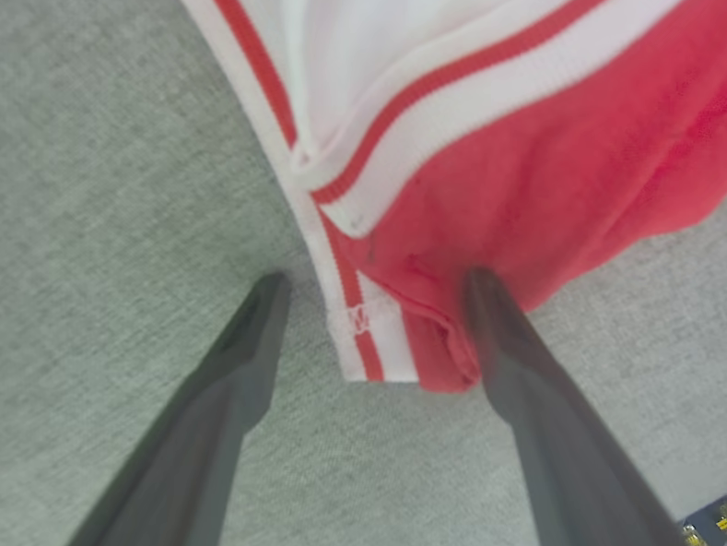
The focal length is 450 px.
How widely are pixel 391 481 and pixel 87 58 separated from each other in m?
0.126

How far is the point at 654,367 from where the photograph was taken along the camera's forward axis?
0.120 meters

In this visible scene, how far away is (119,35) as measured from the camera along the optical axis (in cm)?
7.9

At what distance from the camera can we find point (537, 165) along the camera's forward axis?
0.091 metres

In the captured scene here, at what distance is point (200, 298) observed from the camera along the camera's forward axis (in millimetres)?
102

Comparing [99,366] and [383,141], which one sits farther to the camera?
[99,366]

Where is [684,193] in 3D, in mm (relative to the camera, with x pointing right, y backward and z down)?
(72, -93, -18)

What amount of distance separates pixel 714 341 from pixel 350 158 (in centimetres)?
11.3

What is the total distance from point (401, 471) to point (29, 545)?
0.112 meters

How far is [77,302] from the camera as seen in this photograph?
0.102 meters

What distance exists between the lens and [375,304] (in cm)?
10.2

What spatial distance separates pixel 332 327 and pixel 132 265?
4.4cm

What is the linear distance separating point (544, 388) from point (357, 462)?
73 mm

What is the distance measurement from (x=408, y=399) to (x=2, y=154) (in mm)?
103

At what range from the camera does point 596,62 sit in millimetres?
82

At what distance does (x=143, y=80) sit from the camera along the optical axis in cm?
8.3

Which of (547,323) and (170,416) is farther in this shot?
(547,323)

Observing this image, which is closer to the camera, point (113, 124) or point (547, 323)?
point (113, 124)

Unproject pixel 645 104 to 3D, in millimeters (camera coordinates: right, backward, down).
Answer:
(58, -86, -35)

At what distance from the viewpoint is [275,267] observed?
0.099 meters

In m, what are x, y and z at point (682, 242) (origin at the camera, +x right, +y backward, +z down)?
(0.077, -0.101, -0.007)
